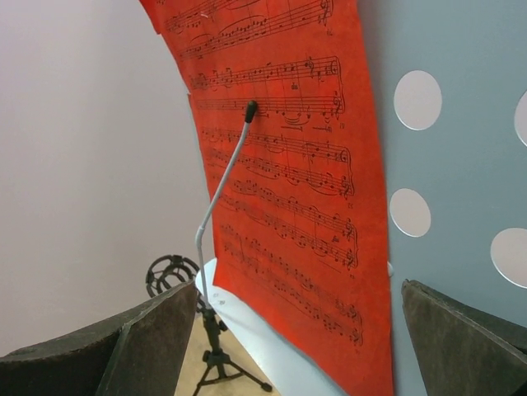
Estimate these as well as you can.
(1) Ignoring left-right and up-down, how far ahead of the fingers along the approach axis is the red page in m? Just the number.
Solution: 0.101
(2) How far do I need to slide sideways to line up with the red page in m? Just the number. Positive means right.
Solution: -0.012
